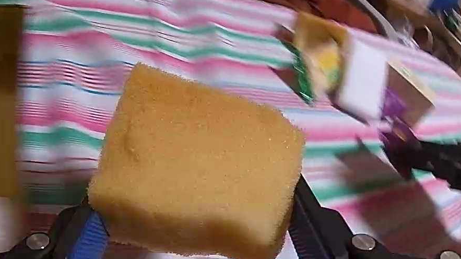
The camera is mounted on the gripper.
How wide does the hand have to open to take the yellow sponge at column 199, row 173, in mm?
59 mm.

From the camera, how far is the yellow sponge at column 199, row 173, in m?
0.090 m.

